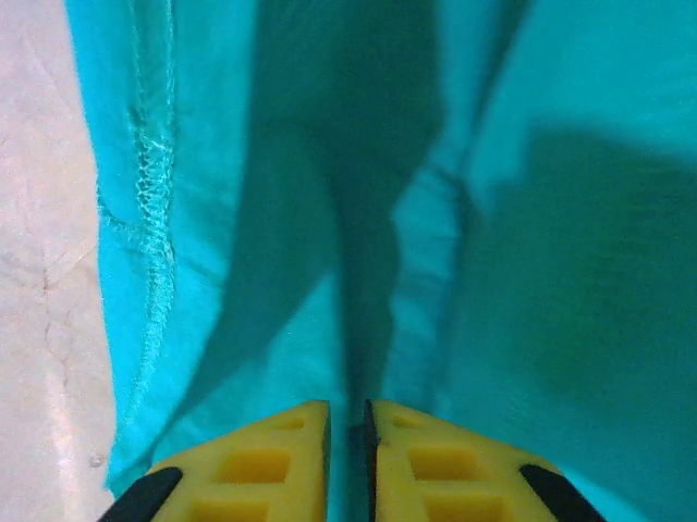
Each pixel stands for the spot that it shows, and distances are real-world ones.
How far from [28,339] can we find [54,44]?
7.75 inches

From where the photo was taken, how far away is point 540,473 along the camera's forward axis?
0.061 metres

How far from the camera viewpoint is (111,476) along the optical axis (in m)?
0.177

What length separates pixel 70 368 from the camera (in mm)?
195

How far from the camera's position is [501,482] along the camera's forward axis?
5.9 centimetres

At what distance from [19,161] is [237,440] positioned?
248 mm

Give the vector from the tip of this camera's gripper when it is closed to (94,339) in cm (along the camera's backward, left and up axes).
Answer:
(-10.7, 11.9, -0.1)

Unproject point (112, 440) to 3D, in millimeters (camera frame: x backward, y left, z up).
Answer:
(-183, 100, -77)

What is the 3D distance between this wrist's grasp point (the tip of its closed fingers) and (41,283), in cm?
19.2

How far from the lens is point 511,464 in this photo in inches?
2.50

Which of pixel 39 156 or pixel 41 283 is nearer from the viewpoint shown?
pixel 41 283

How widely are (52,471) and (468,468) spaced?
0.187 metres

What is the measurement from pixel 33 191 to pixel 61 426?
0.419 feet

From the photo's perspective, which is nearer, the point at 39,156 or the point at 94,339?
the point at 94,339

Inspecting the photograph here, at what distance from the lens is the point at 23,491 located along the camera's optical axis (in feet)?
0.573

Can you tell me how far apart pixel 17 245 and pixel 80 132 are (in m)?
0.075

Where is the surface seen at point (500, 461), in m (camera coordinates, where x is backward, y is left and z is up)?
(-0.065, -0.024, -0.030)

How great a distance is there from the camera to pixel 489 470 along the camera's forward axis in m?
0.064

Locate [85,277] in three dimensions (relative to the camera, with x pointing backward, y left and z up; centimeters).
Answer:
(-21.2, 12.9, -0.8)

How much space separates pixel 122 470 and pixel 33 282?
4.09 inches

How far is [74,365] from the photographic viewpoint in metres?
0.195

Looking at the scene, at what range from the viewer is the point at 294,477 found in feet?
0.204
